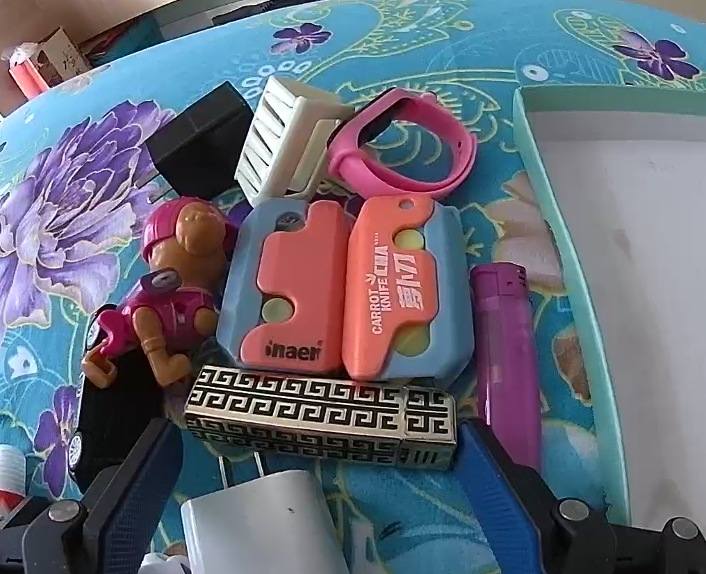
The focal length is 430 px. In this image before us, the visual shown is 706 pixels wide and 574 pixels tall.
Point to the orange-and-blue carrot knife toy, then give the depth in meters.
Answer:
(379, 315), 0.130 meters

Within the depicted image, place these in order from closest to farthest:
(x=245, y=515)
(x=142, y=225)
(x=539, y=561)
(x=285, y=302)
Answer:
1. (x=539, y=561)
2. (x=245, y=515)
3. (x=285, y=302)
4. (x=142, y=225)

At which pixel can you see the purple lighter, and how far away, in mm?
(509, 353), 125 mm

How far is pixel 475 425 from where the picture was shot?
10.7 cm

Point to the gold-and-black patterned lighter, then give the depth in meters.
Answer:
(321, 415), 0.115 meters

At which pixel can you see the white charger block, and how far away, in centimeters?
(265,551), 9.1 centimeters

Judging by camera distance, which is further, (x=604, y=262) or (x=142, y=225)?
(x=142, y=225)

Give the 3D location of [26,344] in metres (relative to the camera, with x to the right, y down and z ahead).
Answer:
(-0.169, 0.028, 0.173)

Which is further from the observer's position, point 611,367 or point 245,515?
point 611,367

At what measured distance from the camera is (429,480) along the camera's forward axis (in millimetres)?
117

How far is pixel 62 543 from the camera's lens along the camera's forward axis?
54mm

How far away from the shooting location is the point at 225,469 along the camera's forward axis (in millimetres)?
128

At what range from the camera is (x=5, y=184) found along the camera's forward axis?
0.271 meters

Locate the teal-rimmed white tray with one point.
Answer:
[547,168]

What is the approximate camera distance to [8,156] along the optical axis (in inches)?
11.93

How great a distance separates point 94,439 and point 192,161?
125 millimetres

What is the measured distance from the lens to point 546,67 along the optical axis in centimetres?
20.3

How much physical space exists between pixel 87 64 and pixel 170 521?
152.3 centimetres

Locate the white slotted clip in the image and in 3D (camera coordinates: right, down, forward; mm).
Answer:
(290,137), at (-22, -55, 149)

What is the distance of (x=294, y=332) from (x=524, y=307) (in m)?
0.075

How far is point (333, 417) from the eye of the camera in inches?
4.52

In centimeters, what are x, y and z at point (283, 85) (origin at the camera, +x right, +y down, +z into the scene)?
(-2.5, -7.7, 14.9)

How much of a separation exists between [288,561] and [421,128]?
0.187 meters
